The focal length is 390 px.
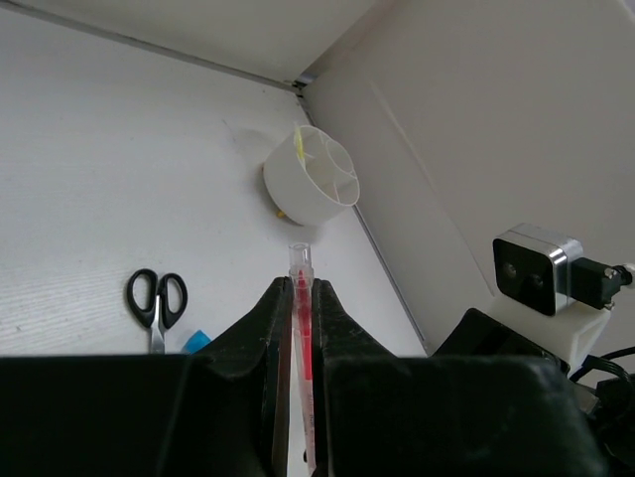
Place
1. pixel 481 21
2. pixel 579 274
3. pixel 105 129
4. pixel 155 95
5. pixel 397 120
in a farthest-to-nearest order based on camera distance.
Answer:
pixel 397 120 → pixel 481 21 → pixel 155 95 → pixel 105 129 → pixel 579 274

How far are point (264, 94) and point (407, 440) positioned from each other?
80.0 centimetres

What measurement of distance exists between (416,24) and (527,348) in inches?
29.75

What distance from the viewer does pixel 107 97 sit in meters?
0.477

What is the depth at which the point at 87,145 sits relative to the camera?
1.403 feet

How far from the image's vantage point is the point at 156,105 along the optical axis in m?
0.531

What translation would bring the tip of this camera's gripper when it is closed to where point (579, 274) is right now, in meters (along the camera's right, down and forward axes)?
(0.140, 0.000, 0.049)

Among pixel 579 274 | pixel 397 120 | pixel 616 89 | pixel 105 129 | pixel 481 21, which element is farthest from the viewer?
pixel 397 120

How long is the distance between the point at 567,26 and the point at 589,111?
145mm

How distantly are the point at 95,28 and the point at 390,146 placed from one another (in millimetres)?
561

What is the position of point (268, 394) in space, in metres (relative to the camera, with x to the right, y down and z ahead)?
(-0.009, 0.026, 0.067)

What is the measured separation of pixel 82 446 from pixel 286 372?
71 millimetres

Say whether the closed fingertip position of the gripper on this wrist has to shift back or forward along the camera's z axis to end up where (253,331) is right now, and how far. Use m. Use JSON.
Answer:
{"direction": "back", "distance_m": 0.058}

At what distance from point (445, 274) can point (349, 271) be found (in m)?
0.233

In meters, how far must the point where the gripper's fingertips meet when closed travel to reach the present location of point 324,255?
0.515

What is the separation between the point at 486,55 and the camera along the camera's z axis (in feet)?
2.313

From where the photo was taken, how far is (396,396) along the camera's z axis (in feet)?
0.104

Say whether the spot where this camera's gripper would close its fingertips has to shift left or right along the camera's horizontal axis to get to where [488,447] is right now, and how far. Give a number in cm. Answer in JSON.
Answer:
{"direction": "right", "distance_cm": 1.9}

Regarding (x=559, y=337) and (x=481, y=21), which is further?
(x=481, y=21)

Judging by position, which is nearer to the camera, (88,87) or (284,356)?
(284,356)

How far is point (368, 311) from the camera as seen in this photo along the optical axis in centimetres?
68.8

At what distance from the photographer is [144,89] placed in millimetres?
529

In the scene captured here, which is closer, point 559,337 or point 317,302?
point 317,302

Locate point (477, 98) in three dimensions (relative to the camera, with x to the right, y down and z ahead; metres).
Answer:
(0.296, -0.273, 0.725)

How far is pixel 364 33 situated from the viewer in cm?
83.0

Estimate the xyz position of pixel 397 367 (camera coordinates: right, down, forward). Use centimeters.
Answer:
(0.7, 1.1, 3.3)

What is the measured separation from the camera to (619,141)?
61.3 centimetres
